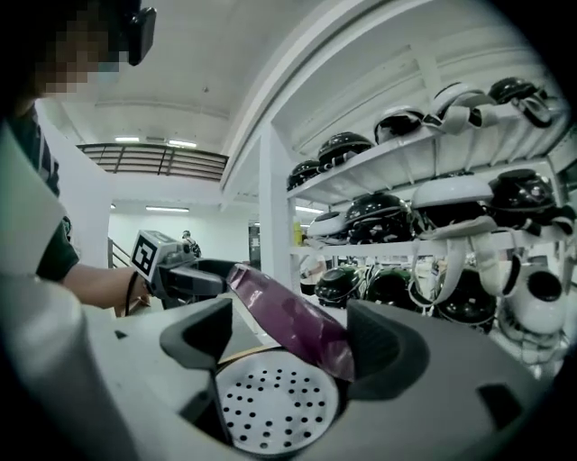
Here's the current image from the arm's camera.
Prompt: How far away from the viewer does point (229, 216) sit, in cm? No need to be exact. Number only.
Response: 437

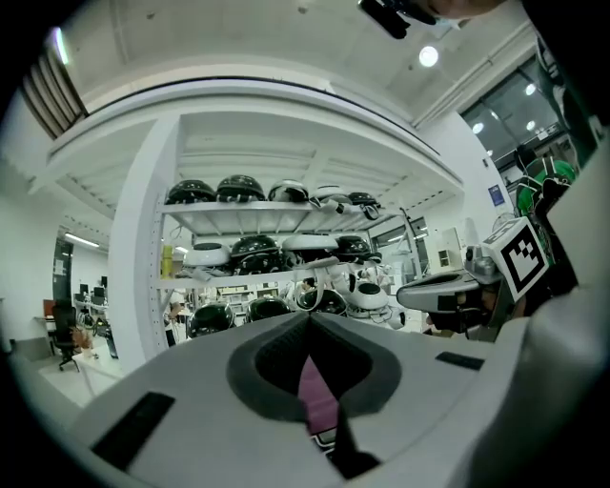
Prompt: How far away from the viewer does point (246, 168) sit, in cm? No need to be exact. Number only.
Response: 175

